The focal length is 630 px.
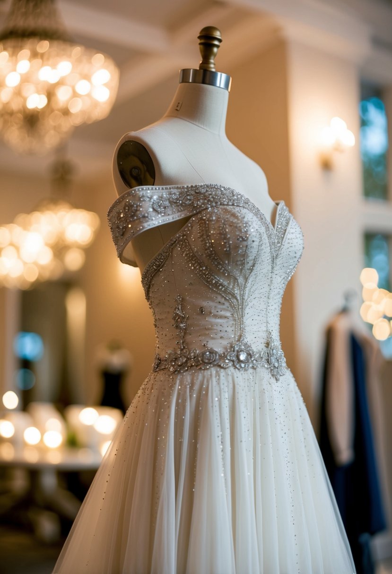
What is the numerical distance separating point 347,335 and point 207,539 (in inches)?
94.5

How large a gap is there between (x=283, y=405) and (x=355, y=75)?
11.0 ft

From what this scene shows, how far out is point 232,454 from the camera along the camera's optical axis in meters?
1.39

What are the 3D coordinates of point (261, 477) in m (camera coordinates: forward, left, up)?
(1.40, -0.15, -0.42)

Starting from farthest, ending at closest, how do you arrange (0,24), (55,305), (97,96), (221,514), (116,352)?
(55,305) → (116,352) → (0,24) → (97,96) → (221,514)

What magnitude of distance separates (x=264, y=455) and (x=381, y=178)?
147 inches

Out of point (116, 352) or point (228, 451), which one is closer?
point (228, 451)

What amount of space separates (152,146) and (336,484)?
2517 mm

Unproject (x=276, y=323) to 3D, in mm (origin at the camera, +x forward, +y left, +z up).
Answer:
(1604, -207, -94)

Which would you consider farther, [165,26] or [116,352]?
[116,352]

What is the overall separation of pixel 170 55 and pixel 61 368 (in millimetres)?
5767

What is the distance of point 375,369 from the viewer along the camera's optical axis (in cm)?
355

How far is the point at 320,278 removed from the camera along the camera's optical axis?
12.7ft

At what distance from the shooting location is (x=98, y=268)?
22.3 feet

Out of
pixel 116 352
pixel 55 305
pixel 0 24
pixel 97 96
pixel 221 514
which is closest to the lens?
pixel 221 514

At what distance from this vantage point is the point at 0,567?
155 inches

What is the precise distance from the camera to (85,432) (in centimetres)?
444

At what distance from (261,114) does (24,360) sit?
597 centimetres

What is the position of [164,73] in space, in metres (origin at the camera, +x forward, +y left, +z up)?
(4.88, 0.25, 1.66)

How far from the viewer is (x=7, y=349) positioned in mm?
6613

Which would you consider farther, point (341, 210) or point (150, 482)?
point (341, 210)

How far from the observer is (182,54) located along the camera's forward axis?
177 inches

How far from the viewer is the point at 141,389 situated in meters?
1.51
